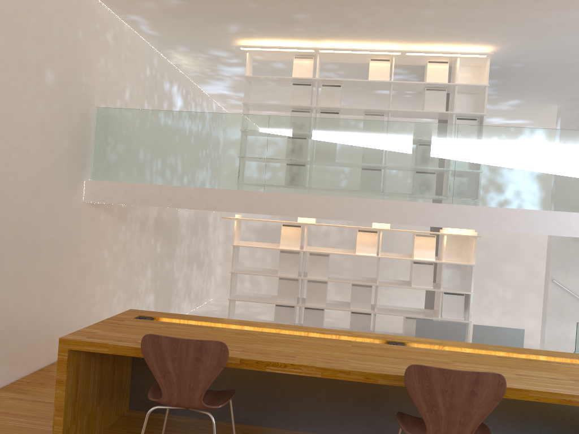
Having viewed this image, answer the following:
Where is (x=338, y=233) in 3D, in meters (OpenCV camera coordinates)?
(1.00, 0.34, 10.10)

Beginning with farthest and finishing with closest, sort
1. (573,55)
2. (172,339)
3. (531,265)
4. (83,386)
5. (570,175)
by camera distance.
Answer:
1. (531,265)
2. (573,55)
3. (570,175)
4. (83,386)
5. (172,339)

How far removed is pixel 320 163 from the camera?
491 centimetres

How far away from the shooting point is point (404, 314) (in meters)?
5.88

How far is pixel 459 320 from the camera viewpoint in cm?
578

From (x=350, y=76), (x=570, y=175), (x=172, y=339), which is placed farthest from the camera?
(x=350, y=76)

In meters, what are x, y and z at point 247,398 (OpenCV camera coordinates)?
(-0.24, 1.07, 2.95)

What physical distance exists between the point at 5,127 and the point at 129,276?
2.82 metres

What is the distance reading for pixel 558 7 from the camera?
4.54 m

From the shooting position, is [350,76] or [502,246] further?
[502,246]

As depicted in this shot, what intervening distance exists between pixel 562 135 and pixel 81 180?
4647mm

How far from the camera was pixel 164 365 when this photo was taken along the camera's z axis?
2.16m

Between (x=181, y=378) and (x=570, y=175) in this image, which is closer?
(x=181, y=378)

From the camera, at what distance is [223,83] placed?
8.10 metres

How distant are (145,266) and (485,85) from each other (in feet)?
15.9

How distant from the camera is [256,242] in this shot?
6427 millimetres

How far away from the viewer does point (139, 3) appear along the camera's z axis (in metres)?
5.13

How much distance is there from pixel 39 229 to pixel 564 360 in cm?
411

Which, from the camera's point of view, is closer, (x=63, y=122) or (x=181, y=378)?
(x=181, y=378)

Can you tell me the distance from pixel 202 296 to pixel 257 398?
6.79 metres

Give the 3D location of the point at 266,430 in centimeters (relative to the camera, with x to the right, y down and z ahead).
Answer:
(-14, 123, 289)

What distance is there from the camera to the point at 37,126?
168 inches

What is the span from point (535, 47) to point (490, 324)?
5894 millimetres
